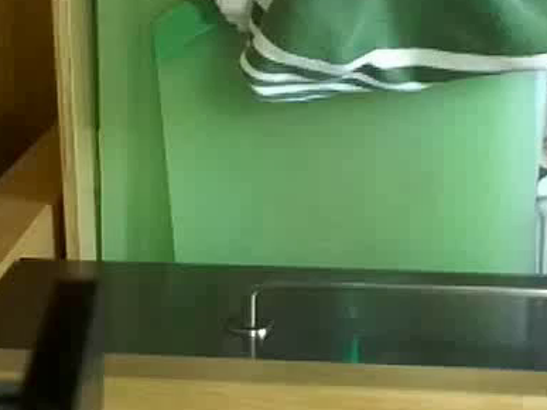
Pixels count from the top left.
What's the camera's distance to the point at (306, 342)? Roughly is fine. 0.53 m
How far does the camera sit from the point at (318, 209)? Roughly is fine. 0.81 m
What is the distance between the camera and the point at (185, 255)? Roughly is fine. 0.82 m
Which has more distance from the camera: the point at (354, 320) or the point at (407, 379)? The point at (354, 320)
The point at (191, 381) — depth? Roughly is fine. 0.46 m
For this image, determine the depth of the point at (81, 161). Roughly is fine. 0.77 m
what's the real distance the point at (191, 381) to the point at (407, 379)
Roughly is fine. 0.09 m
